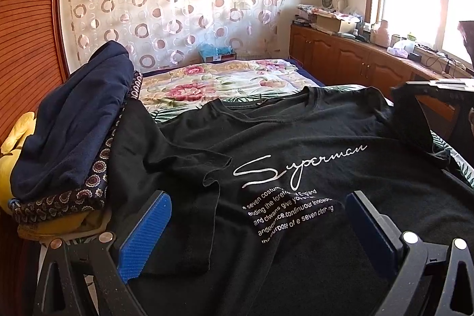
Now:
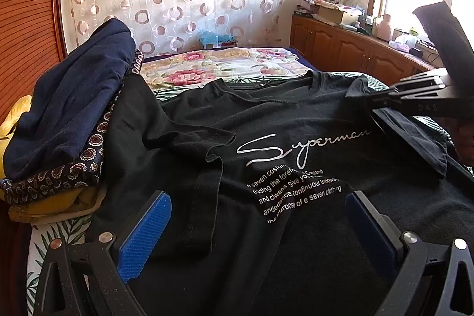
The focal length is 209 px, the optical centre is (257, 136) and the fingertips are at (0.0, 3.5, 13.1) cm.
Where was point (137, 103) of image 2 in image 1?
[137, 128]
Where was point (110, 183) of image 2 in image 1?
[114, 208]
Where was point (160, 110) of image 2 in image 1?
[159, 134]
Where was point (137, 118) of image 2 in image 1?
[137, 143]
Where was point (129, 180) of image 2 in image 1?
[131, 204]
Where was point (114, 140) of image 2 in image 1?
[116, 166]
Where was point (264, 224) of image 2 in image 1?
[258, 245]
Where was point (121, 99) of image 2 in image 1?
[121, 125]
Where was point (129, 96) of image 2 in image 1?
[129, 122]
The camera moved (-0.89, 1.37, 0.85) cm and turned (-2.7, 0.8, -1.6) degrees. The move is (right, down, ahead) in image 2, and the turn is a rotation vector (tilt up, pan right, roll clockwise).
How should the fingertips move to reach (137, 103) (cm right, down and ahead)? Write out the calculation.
Match in image 1: (137, 128)
Lens distortion: too large to triangulate
Depth by eye: about 20.4 cm
Right of the camera: about -13.4 cm
Down from the camera: about -3.8 cm
Offset = (right, down, depth) - fingertips = (-13.4, -3.8, 20.4) - (0.0, 3.5, 13.1) = (-13.4, -7.3, 7.3) cm
Would closing now pinch that exact spot? no
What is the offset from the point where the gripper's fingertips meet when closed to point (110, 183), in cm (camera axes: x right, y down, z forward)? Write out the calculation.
Match in image 1: (114, 208)
Lens distortion: too large to triangulate
Depth by eye: about 14.1 cm
Right of the camera: about -12.3 cm
Down from the camera: about 3.9 cm
Offset = (right, down, depth) - fingertips = (-12.3, 3.9, 14.1) - (0.0, 3.5, 13.1) = (-12.3, 0.4, 1.0) cm
Would closing now pinch that exact spot? no
